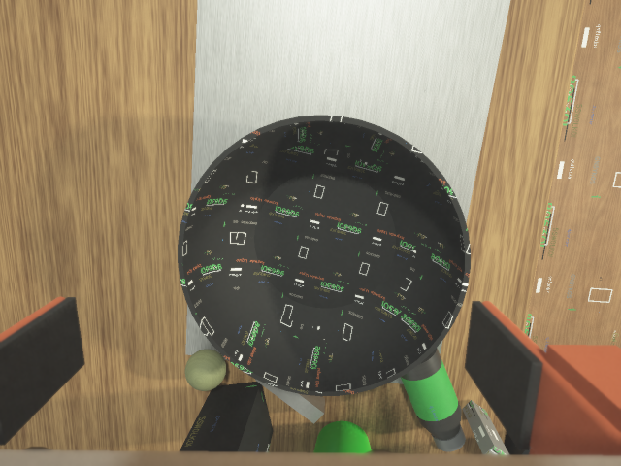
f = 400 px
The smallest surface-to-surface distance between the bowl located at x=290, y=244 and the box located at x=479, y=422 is 11 cm.
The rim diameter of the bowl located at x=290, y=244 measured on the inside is 21 cm.
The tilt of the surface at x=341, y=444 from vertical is 3°.
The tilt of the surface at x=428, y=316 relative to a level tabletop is 75°.
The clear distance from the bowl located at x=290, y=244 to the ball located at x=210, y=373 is 5 cm.
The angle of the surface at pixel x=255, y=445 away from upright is 0°.
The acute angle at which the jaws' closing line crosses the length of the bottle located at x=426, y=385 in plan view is 66°.
